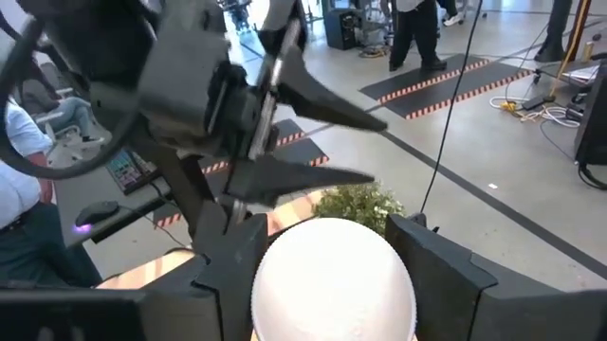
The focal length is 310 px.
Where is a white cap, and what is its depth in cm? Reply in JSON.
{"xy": [334, 295], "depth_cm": 7.8}
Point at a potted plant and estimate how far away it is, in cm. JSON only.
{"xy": [357, 203], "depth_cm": 53.3}
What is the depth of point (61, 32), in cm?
16.9
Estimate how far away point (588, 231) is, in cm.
152.4
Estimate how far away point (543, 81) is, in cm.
275.5
